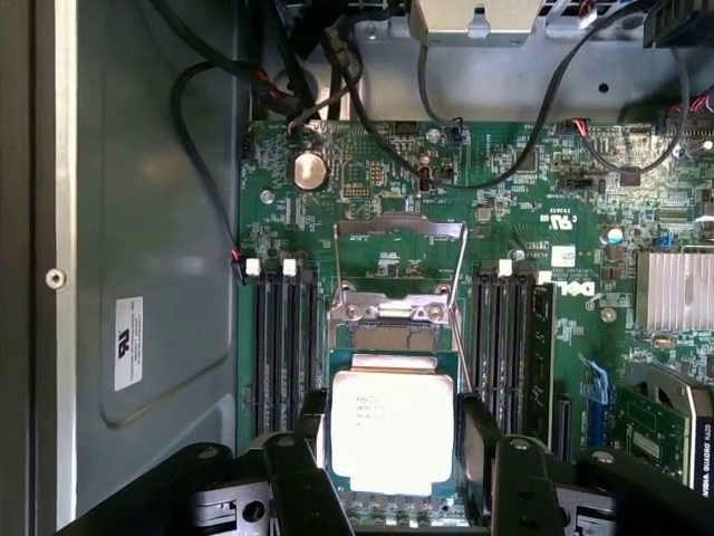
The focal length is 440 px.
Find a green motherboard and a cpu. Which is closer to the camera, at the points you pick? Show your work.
Green motherboard: at (526, 201), depth ≈ 24.6 cm
Cpu: at (392, 429), depth ≈ 13.8 cm
Comparison: 13.8 < 24.6
Closer to the camera: cpu
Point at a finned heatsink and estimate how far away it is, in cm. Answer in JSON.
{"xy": [676, 292], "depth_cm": 23.2}
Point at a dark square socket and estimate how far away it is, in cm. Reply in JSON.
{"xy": [386, 337], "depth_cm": 24.7}
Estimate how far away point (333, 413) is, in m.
0.141
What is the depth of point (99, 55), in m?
0.128
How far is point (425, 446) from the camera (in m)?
0.137
